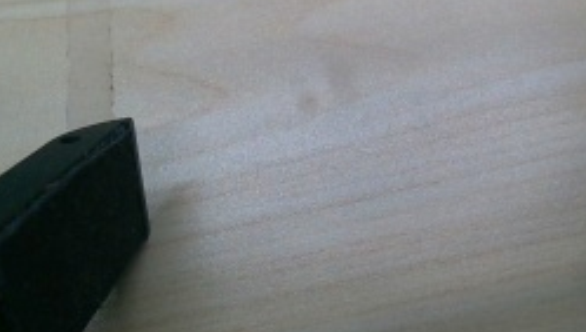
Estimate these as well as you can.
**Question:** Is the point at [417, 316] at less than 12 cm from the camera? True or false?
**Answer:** true

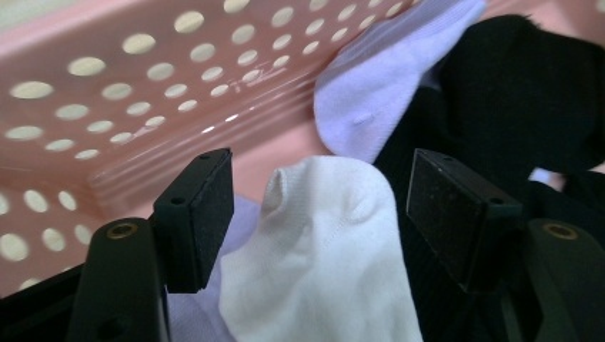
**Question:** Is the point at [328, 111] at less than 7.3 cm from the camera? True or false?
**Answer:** false

